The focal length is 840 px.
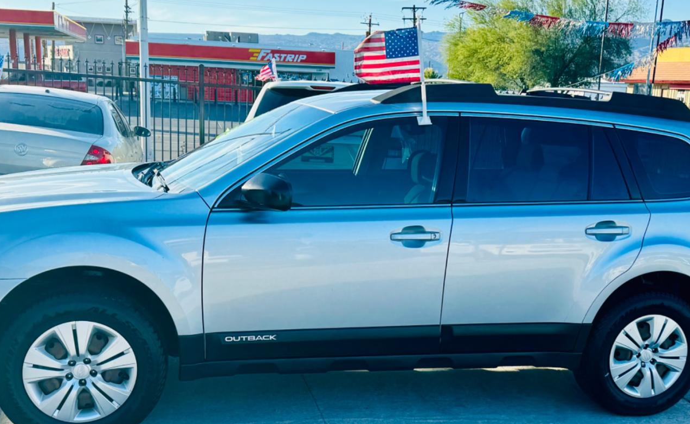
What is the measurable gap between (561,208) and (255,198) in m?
1.68

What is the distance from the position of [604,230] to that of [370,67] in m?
1.87

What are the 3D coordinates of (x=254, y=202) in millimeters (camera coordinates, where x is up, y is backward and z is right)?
(45, -4182, -446)

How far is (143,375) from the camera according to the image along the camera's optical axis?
4.13 meters

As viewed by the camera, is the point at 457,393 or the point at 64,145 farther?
the point at 64,145

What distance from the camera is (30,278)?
401 centimetres

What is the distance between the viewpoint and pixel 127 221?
13.5ft

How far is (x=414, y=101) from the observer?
15.1 feet

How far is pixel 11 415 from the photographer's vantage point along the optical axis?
4.06 meters

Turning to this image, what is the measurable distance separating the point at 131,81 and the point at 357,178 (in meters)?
11.0

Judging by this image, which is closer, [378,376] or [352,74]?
[378,376]

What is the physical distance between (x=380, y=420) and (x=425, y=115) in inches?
66.2

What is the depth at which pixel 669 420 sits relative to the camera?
482cm

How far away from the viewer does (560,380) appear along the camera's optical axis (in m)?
5.45

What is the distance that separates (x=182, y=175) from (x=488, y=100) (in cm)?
176

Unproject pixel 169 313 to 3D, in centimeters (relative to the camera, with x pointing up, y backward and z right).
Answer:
(-50, -416, -86)

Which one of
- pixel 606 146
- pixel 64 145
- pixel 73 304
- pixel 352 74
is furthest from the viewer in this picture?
pixel 352 74

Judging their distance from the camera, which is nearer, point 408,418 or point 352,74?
point 408,418

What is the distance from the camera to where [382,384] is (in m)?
5.20

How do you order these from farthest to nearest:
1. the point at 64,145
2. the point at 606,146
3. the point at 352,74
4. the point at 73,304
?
the point at 352,74
the point at 64,145
the point at 606,146
the point at 73,304

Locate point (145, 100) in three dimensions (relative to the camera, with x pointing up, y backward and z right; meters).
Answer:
(2.28, -17.54, -4.09)

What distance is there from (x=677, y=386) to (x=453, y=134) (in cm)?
196

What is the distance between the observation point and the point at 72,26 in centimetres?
5444
